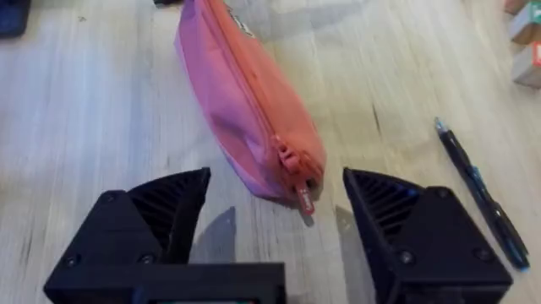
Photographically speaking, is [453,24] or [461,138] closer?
[461,138]

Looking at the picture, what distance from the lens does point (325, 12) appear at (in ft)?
1.199

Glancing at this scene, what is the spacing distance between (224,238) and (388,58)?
256 millimetres

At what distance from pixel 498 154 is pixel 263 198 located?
0.231 m

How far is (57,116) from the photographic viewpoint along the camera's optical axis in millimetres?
323

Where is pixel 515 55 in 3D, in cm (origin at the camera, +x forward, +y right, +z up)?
(33.9, 26.5, 10.2)

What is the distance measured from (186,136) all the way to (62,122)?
0.133 meters

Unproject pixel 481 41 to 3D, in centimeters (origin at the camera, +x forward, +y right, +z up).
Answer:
(34.7, 23.2, 11.9)

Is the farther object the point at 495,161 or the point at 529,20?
the point at 529,20

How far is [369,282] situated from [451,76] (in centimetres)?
23.1

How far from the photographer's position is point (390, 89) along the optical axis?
0.327 meters

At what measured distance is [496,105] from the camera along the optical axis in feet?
1.043

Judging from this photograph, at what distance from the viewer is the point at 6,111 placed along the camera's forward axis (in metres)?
0.326

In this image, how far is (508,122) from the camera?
1.022 feet

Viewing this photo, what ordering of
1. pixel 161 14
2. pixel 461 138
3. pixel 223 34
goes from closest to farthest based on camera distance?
pixel 223 34
pixel 461 138
pixel 161 14

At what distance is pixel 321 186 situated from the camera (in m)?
0.292

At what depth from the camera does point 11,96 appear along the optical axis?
333mm

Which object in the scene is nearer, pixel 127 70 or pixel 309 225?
pixel 309 225

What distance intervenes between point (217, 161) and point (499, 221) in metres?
0.259

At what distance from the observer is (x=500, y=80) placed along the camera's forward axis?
0.328m

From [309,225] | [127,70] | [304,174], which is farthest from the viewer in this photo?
[127,70]

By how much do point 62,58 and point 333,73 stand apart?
30.5cm

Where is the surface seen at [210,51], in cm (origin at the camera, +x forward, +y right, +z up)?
(24.6, -5.0, 7.7)
